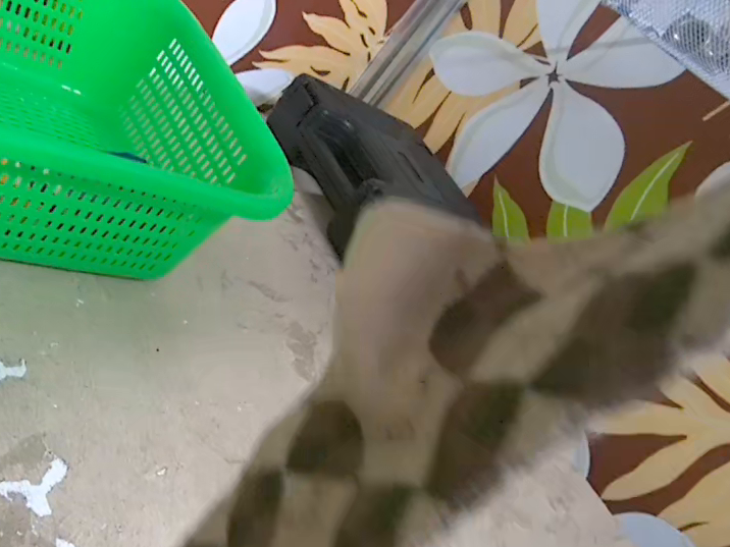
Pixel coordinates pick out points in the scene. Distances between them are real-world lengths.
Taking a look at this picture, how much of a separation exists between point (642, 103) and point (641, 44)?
51 mm

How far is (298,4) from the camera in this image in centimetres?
78.1

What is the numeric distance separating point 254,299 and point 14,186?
0.770 ft

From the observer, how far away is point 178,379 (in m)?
0.394

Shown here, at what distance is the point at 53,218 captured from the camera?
0.333 metres

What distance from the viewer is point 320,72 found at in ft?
2.870

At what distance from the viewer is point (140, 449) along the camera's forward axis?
33.5cm

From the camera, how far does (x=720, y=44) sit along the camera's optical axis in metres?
0.652

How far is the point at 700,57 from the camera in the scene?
2.186 ft

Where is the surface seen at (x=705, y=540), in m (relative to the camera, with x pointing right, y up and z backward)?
(0.281, -0.227, -0.713)

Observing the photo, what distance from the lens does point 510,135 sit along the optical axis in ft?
2.795

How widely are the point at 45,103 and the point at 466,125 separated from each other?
0.513m

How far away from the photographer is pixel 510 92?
85.7cm

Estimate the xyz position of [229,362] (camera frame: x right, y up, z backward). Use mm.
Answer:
(-86, -53, -442)

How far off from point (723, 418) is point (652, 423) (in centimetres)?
5.2

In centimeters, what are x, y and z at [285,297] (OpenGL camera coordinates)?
(-6.3, -1.8, -54.8)
